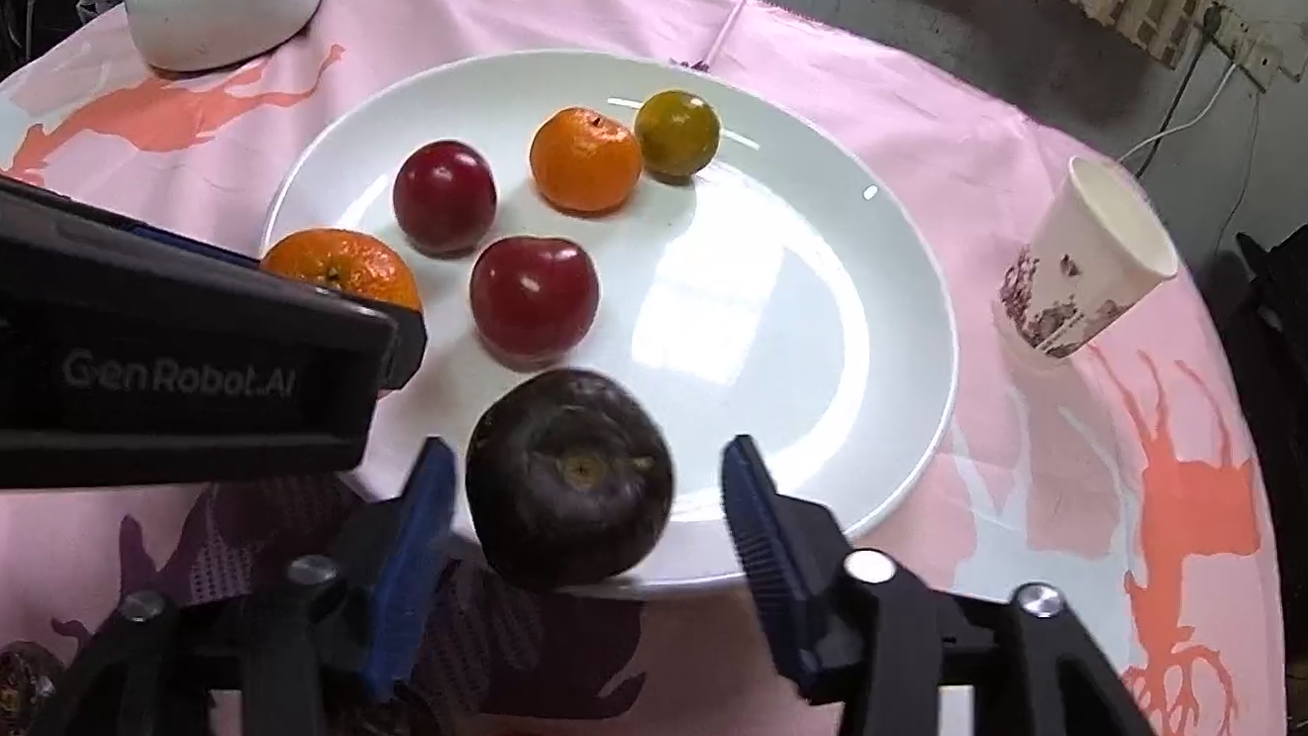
I'm trying to figure out the layout here. Is the dark purple round fruit at column 569, row 465 on the left or the right of the white oval plate at column 773, row 299 in the photo?
A. right B. left
B
which direction does the dark purple round fruit at column 569, row 465 need to be dragged to reach the paper cup, right or left?
A. right B. left
A
To put the paper cup where the small tan-green round fruit at column 679, row 130 is, should it go right or left in the photo?
A. left B. right
A
To head to the paper cup, should the small tan-green round fruit at column 679, row 130 move down or up in the image?
A. down B. up
A
